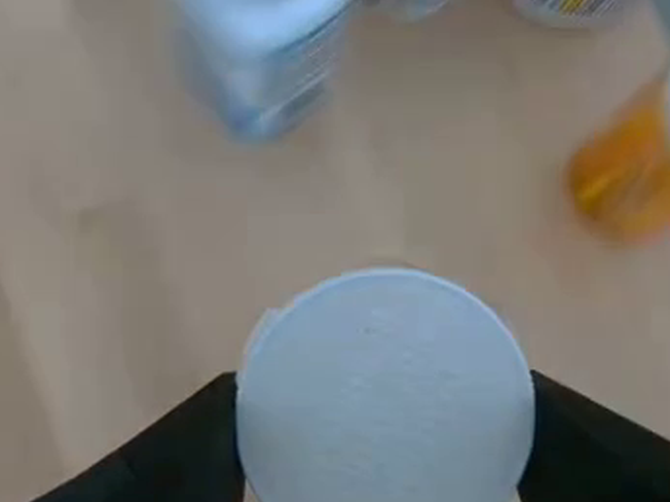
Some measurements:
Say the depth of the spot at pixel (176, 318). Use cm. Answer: 33.4 centimetres.
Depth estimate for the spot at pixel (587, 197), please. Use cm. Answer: 35.4 centimetres.
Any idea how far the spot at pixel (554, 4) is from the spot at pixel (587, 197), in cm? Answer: 11.5 centimetres.
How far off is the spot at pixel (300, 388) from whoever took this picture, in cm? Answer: 8.7 centimetres.
